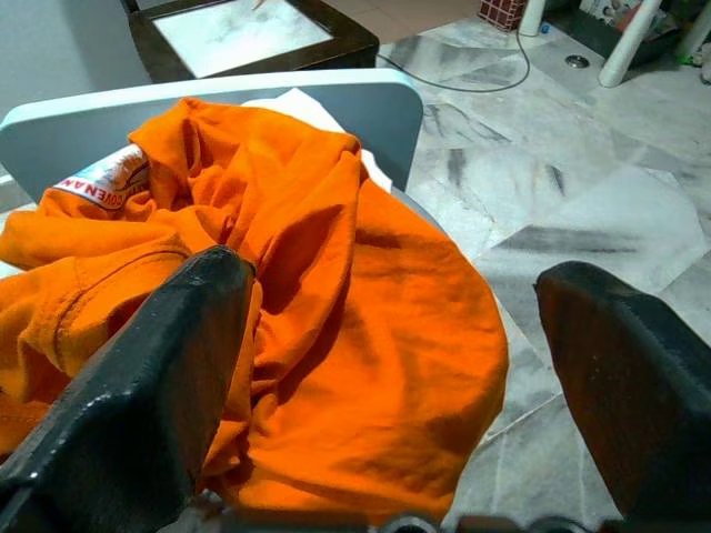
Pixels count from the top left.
How much deeper does the point at (349, 267) sit in the image than the point at (601, 279), in mm?
=> 156
How much deeper does the point at (101, 96) sit in the image than the point at (327, 199), in mm?
=> 144
How much deeper does the point at (570, 484) sit in the image than the point at (622, 347), in mm?
=> 724
Depth reading at the point at (478, 484), in mm?
=> 796
Distance of the point at (622, 347) relative to the point at (101, 96), in mm?
=> 442
Report the point-to-point distance between the point at (349, 267) and the point at (570, 484). I need it in mm.
=> 778
